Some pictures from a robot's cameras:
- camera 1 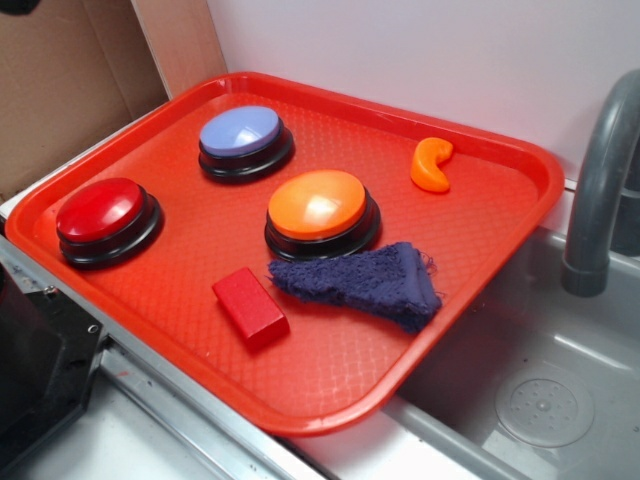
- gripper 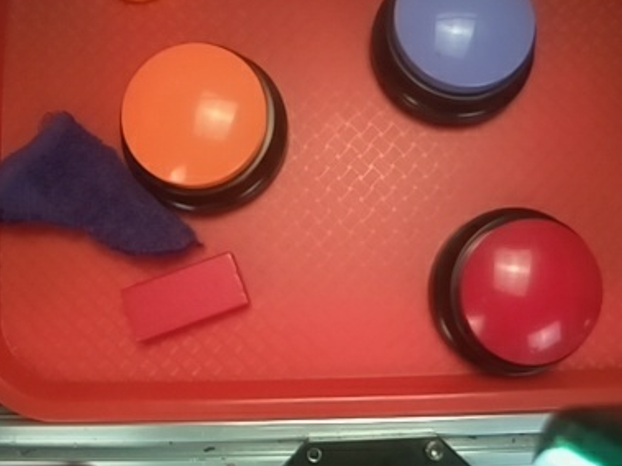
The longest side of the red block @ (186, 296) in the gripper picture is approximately 6.2cm.
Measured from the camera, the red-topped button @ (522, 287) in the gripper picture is 25.6cm away.
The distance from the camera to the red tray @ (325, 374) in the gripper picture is 29.0cm.
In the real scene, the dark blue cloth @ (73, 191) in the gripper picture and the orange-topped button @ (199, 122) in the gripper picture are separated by 8.2cm, point to point.
